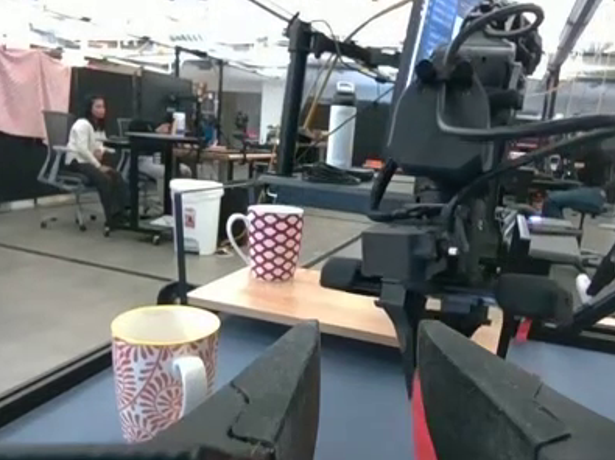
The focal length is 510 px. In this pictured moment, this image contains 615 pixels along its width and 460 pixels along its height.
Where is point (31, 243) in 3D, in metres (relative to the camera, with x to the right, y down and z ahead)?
(-2.367, 0.118, 4.399)

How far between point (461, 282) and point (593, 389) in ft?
1.165

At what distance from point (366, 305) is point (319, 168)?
0.769 metres

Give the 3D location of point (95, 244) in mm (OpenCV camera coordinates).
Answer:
(-1848, 134, 4467)

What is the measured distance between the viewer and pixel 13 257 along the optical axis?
4.013 m

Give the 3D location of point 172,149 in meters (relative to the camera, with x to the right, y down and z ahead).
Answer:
(-1.156, -0.683, 4.403)

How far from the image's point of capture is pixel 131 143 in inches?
168.86

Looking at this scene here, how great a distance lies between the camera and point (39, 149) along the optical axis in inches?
202.25

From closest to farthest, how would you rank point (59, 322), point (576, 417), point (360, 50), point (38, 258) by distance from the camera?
1. point (576, 417)
2. point (360, 50)
3. point (59, 322)
4. point (38, 258)

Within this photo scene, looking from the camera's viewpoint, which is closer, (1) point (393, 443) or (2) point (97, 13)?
(1) point (393, 443)

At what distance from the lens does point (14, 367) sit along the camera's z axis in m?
2.295

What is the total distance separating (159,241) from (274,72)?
2.155 meters

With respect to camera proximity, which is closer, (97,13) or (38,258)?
(38,258)

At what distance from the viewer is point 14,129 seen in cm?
464.2

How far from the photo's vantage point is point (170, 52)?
548.9 cm

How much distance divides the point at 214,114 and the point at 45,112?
1549mm

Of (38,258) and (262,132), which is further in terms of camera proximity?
(262,132)

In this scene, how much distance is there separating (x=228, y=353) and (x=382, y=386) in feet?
0.614

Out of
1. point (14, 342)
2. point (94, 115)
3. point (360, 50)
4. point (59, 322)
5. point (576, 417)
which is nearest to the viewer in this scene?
point (576, 417)

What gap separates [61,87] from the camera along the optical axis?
15.341 ft

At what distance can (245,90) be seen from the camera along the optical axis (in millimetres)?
5473

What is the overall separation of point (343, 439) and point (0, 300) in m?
3.258

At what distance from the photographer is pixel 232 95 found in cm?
537.2
